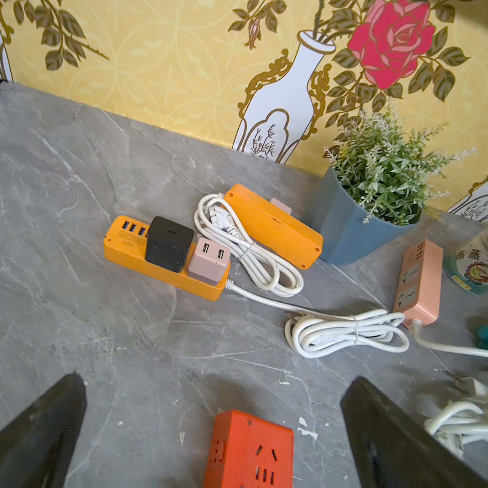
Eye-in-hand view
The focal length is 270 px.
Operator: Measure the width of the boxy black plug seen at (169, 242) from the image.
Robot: 4.7 centimeters
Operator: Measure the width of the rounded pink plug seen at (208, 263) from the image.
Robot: 3.9 centimeters
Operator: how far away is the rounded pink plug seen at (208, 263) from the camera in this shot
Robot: 30.1 centimeters
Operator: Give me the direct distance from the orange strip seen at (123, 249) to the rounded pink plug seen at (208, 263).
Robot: 10.8 centimeters
